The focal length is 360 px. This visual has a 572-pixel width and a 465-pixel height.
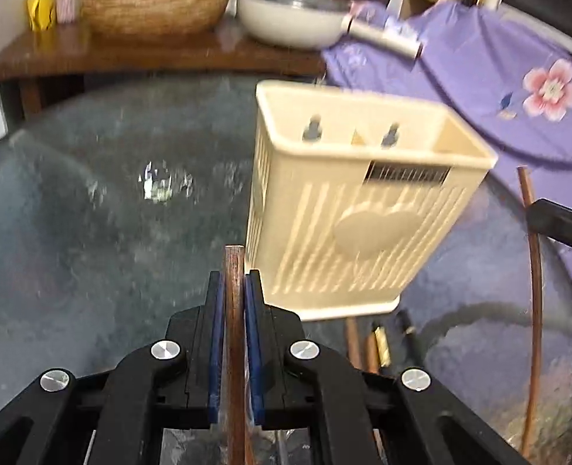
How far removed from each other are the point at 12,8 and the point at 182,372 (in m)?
1.014

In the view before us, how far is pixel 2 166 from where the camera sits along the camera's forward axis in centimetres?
31.9

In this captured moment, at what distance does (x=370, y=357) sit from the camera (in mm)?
255

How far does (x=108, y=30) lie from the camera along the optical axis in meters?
0.626

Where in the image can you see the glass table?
[50,216]

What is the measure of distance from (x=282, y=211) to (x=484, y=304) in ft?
0.852

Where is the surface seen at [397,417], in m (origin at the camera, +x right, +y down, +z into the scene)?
(0.025, 0.040, 0.067)

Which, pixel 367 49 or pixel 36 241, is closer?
pixel 36 241

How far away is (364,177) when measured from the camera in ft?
0.581

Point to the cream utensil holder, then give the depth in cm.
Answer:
(346, 204), 19.0 cm

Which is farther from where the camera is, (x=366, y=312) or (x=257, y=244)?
(x=366, y=312)

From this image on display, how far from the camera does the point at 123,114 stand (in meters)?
0.441

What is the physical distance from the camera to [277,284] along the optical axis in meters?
0.240

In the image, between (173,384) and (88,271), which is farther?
(88,271)

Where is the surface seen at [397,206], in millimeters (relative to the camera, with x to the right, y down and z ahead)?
(64, -14, 199)

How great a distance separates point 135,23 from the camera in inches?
23.90

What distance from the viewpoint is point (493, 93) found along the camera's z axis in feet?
2.463

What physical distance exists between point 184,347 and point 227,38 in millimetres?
831

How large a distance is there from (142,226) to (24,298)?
0.127 m
